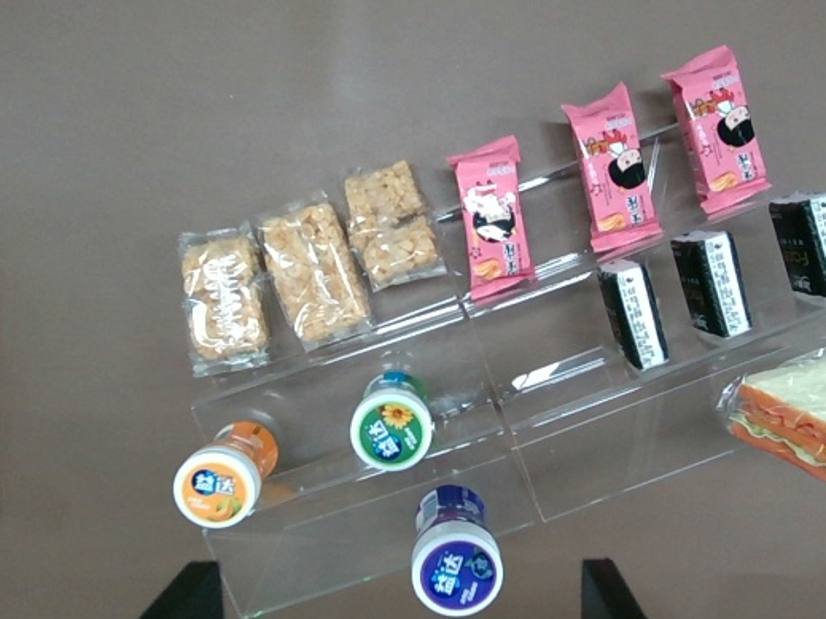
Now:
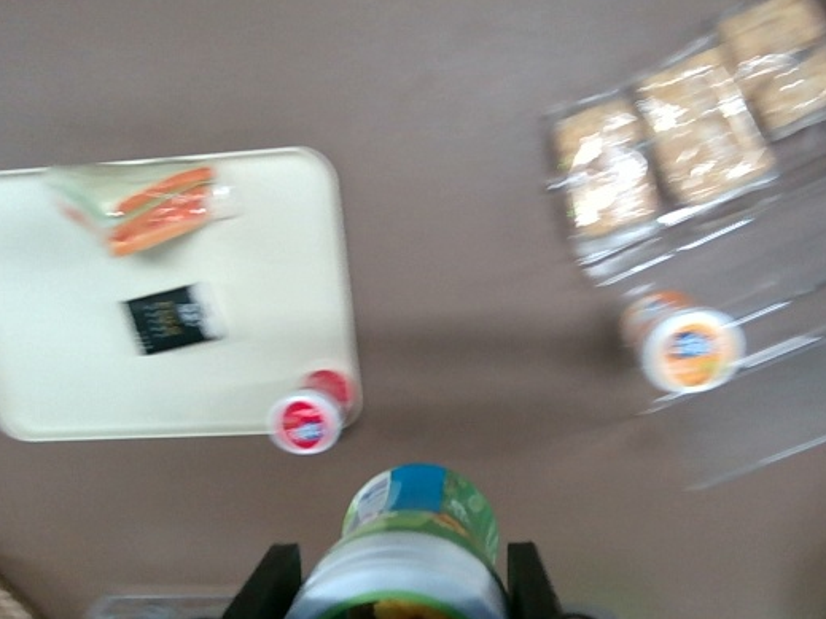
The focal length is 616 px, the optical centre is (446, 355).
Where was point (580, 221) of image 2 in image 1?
[195, 343]
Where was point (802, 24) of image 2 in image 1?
[408, 193]
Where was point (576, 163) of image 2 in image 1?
[193, 290]
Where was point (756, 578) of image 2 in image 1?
out of view
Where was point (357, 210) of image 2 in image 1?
[1, 304]
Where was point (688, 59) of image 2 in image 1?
[304, 209]
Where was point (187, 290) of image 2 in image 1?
out of view
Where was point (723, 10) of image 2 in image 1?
[348, 169]
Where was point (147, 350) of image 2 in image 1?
out of view
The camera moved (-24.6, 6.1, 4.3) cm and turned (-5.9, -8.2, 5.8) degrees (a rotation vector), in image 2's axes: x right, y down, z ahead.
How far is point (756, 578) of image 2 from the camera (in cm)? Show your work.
Same point in image 1: out of view, so can't triangulate
Depth ≈ 62.1 cm
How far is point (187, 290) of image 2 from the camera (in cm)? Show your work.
Same point in image 1: out of view, so can't triangulate
Depth ≈ 56.2 cm
